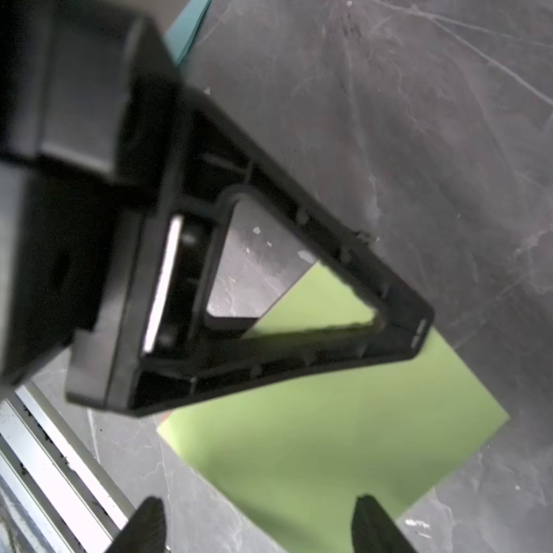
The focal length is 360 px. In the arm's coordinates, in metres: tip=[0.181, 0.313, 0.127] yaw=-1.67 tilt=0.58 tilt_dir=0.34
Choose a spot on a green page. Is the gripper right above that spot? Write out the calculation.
Green page: pixel (297, 445)
Going straight down, the gripper lands at: (258, 497)
Offset right in the image: about 0.012 m
Offset up in the image: about 0.015 m
Image right, in the arm's axes = (cos(yaw), sin(yaw)) = (cos(-1.67), sin(-1.67)) = (-0.099, -0.995)
Image up, in the arm's axes = (-sin(yaw), cos(yaw)) = (0.995, -0.099)
Move = offset right * image right + offset up * image up = 0.012 * (-0.099, -0.995) + 0.015 * (0.995, -0.099) = (0.014, -0.013) m
New position = tip + move = (0.181, 0.313) + (0.014, -0.013) = (0.195, 0.300) m
Distance to move = sqrt(0.014^2 + (-0.013)^2) = 0.019 m
Lined up (within 0.02 m)? 0.019 < 0.02, so yes
